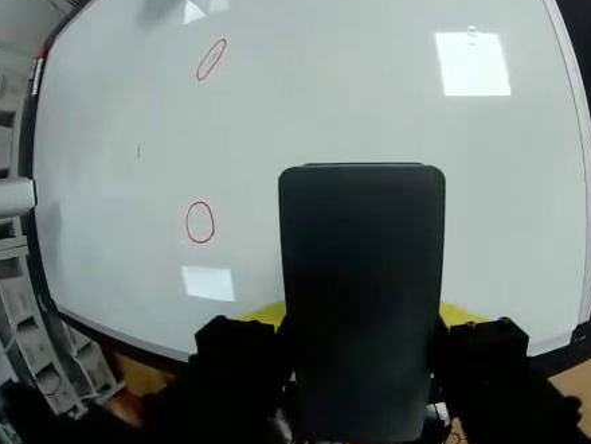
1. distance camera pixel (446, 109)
roughly 17.8 cm
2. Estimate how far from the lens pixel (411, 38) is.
roughly 17.7 cm
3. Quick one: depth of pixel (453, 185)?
roughly 18.6 cm
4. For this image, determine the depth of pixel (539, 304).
roughly 17.2 cm
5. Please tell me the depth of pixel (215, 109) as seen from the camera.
roughly 23.8 cm
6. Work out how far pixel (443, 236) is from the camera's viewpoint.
roughly 7.8 cm
